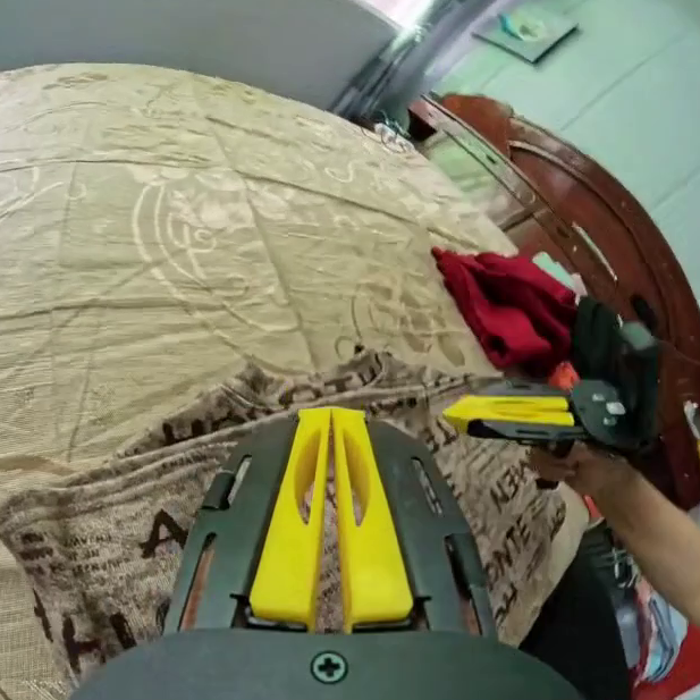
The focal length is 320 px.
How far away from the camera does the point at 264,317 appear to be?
361mm

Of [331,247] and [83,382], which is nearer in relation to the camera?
[83,382]

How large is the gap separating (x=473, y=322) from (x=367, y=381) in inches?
15.81

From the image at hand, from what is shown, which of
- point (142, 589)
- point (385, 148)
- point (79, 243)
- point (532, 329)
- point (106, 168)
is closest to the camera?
point (142, 589)

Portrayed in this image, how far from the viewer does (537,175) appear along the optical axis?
1364 mm

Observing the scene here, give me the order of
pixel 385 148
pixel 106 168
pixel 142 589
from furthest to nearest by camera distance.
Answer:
pixel 385 148 > pixel 106 168 > pixel 142 589

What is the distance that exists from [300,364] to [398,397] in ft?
0.399

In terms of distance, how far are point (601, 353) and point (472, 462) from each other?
639 millimetres

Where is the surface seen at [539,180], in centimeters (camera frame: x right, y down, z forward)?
(92.6, -87.8, 135.6)

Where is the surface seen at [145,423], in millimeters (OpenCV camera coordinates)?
(-163, 52, 219)

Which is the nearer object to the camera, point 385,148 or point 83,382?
point 83,382

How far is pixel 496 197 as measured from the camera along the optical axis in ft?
4.568

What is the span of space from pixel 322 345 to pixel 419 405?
0.458ft

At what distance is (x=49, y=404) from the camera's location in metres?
0.178

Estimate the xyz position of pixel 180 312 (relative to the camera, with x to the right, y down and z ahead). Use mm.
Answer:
(-169, -44, 300)

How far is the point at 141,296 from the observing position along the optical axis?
0.926ft

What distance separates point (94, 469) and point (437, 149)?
6.597ft

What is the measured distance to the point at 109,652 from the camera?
0.088 metres

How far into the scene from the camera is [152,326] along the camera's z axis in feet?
0.894

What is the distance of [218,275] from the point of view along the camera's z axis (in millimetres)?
358

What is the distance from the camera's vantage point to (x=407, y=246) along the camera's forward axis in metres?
0.738

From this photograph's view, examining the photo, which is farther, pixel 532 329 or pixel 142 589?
pixel 532 329

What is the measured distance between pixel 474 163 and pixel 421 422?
1.636m
